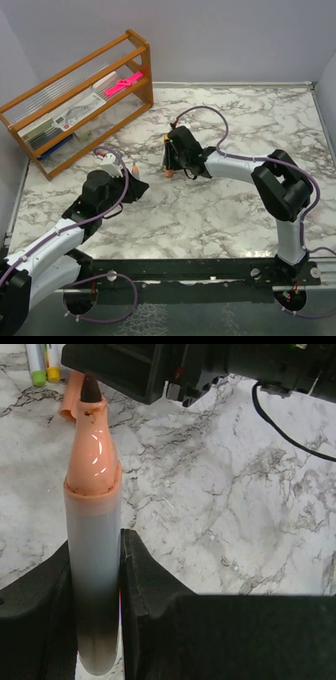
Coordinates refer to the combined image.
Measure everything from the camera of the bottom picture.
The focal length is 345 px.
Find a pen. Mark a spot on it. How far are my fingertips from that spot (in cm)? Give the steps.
Where the fingertips would meet: at (102, 537), depth: about 14.9 cm
Pen: at (94, 510), depth: about 8.4 cm
Forward = object depth - fingertip depth = 8.4 - 14.9 = -6.5 cm
Right of the fingertips: about 0.1 cm
Down from the fingertips: about -1.5 cm
Straight-line distance = sqrt(forward^2 + right^2 + down^2) = sqrt((-6.5)^2 + 0.1^2 + (-1.5)^2) = 6.7 cm
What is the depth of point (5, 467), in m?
0.227
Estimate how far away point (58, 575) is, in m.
0.092
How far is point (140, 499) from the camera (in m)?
0.291
